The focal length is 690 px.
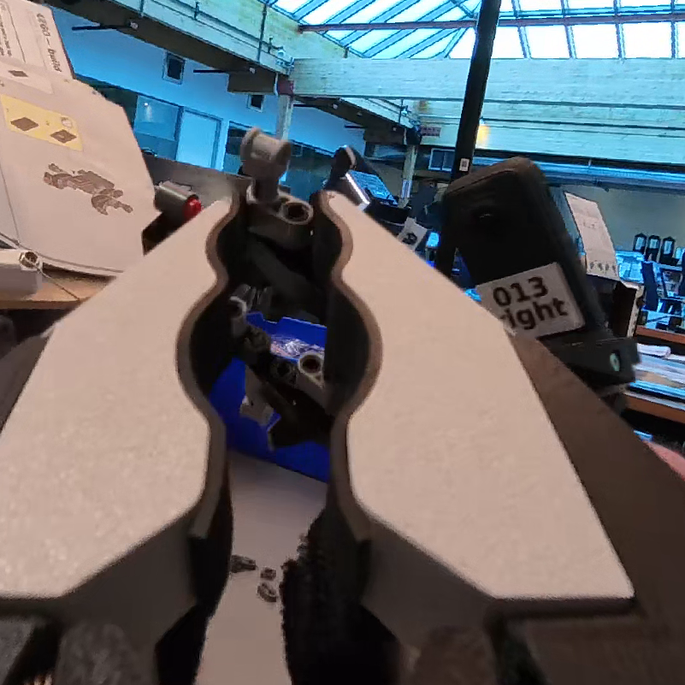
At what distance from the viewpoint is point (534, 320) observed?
1.013 feet

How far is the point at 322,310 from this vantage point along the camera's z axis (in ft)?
0.449

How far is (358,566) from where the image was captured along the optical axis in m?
0.074

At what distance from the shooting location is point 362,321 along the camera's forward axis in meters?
0.099

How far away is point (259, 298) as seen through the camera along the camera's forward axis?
0.464 feet

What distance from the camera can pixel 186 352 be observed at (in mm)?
91

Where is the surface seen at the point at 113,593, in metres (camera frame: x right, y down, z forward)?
(-0.022, 0.023, 0.066)

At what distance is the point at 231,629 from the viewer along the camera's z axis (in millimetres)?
388

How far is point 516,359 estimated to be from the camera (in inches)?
3.68

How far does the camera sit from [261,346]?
0.506 feet
